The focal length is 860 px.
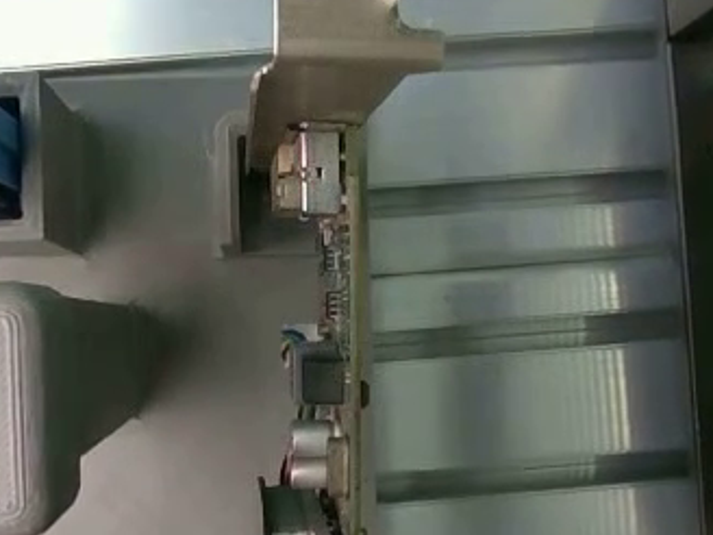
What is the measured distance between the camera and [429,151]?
245 millimetres

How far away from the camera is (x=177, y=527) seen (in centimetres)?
22.6

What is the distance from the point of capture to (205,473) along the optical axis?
0.748 ft

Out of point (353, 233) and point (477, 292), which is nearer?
point (353, 233)

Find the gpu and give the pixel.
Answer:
(324, 340)

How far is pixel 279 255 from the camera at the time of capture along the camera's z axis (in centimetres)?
23.4

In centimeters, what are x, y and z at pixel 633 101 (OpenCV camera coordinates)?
(7.7, -4.6, 25.1)

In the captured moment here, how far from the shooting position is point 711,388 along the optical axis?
0.231 metres

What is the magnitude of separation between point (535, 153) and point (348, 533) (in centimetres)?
14.3

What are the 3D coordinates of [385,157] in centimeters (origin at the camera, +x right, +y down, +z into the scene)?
(0.8, -3.0, 24.4)

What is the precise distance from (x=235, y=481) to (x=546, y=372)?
0.302 ft

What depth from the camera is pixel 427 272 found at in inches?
9.60

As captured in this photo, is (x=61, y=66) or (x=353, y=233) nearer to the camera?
(x=353, y=233)

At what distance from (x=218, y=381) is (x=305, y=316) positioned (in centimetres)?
3.0

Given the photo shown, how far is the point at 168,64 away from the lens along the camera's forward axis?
240mm

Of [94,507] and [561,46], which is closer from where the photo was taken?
[94,507]

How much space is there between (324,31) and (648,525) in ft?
0.620

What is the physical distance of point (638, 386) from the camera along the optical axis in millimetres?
247
